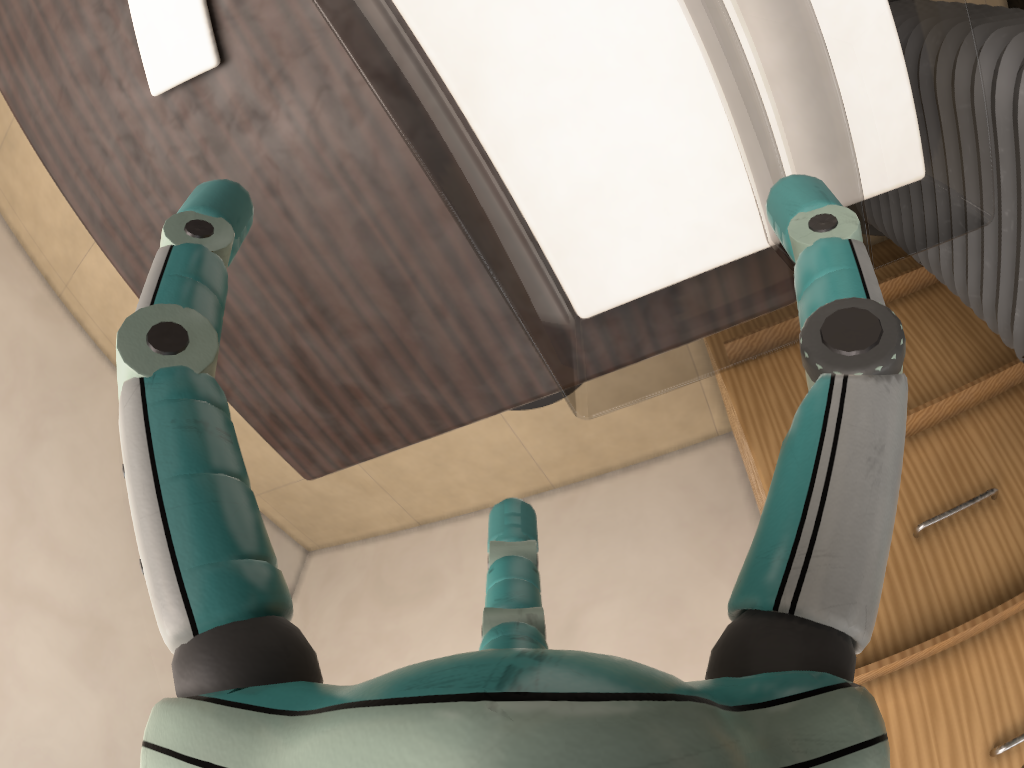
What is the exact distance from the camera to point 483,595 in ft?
5.106

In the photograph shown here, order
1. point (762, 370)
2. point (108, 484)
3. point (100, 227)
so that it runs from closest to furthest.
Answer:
1. point (100, 227)
2. point (762, 370)
3. point (108, 484)

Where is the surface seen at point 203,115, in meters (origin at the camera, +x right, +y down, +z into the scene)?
(-0.263, -0.229, 0.330)

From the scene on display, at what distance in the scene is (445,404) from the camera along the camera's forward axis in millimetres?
511

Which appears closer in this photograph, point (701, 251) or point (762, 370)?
point (701, 251)

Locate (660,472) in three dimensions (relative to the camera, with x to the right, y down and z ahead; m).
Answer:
(0.486, 0.289, 1.581)

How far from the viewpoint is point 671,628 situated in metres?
1.166

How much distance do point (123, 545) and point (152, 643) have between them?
14.60 inches

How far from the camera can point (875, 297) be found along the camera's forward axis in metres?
0.069

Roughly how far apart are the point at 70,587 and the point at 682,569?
6.411 ft

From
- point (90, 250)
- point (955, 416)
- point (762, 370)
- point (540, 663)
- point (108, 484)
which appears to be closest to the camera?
point (540, 663)

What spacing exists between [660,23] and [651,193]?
12.6 cm

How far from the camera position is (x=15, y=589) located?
3.037 ft

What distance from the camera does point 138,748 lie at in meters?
1.052

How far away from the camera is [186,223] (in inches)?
3.33

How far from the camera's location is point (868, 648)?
0.514 meters

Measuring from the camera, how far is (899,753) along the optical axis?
381mm

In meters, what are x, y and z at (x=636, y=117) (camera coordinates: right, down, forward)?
(0.086, -0.184, 0.307)

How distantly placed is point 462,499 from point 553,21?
172.3 cm

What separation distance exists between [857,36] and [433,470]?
169.5cm

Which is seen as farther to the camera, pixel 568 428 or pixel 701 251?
pixel 568 428

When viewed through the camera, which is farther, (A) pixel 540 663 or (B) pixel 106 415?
(B) pixel 106 415

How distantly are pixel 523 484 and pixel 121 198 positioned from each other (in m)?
1.554
